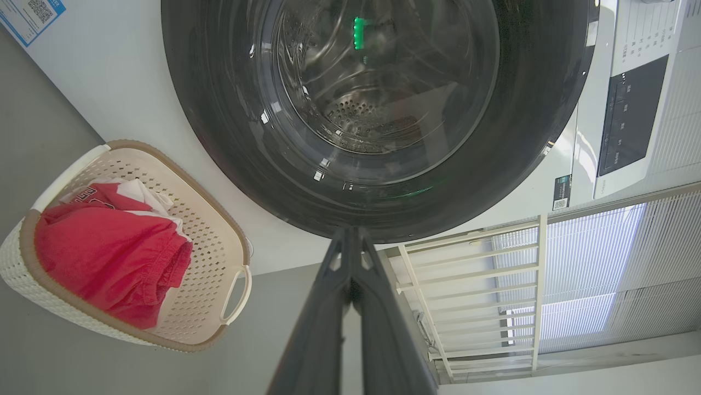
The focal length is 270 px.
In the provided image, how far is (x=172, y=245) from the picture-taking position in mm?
344

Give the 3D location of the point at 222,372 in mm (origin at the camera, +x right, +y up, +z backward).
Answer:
(-247, -366, -511)

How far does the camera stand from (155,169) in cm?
39.5

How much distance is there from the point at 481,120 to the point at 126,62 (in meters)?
0.506

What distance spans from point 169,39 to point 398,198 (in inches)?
14.82

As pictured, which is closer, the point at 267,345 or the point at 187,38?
the point at 187,38

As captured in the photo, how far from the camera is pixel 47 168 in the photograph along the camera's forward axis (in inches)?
13.15

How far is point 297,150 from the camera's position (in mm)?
421

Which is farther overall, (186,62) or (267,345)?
(267,345)

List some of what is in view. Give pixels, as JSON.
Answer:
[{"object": "door", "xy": [383, 109]}]

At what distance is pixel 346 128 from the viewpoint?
16.43 inches

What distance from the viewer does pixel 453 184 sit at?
0.384m

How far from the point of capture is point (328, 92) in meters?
0.399

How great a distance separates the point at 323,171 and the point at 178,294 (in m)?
0.328

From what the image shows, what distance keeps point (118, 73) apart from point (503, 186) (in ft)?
1.873

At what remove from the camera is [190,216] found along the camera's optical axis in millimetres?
463

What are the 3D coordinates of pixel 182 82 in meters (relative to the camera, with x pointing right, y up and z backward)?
(-0.226, 0.142, -0.361)
